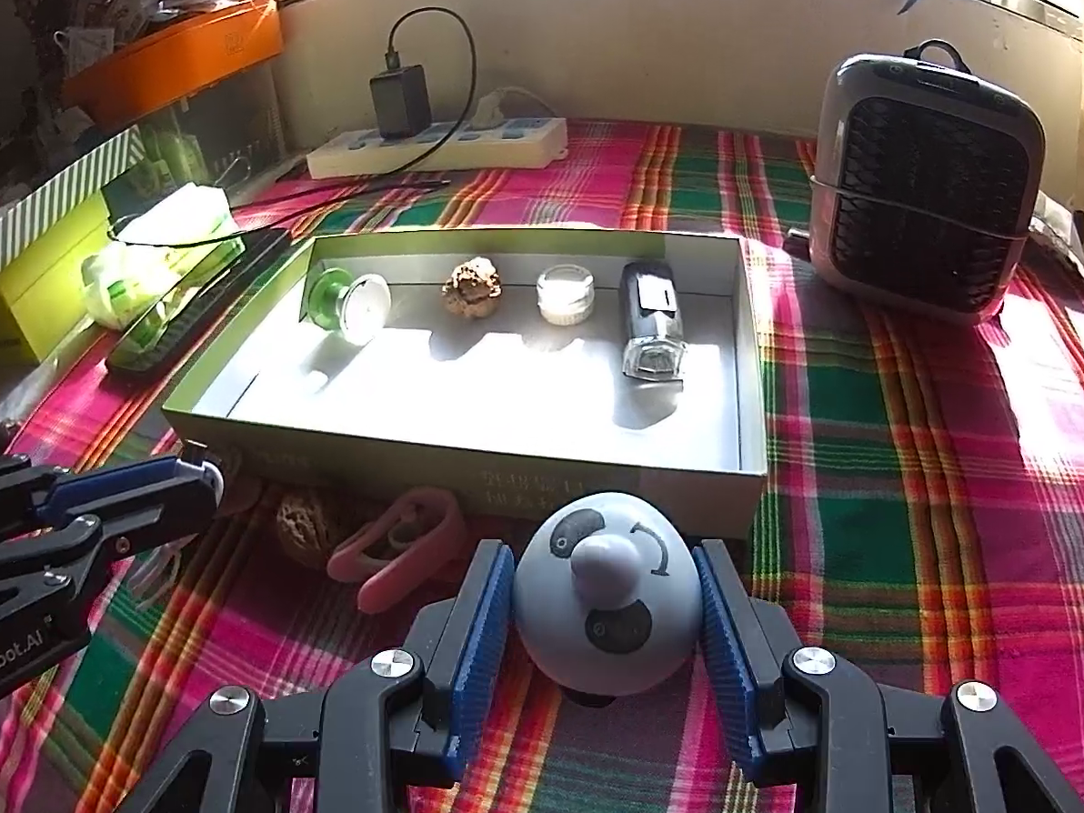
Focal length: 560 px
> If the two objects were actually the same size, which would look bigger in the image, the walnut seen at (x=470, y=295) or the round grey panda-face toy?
The round grey panda-face toy.
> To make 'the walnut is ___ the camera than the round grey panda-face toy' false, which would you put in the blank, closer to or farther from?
Closer to.
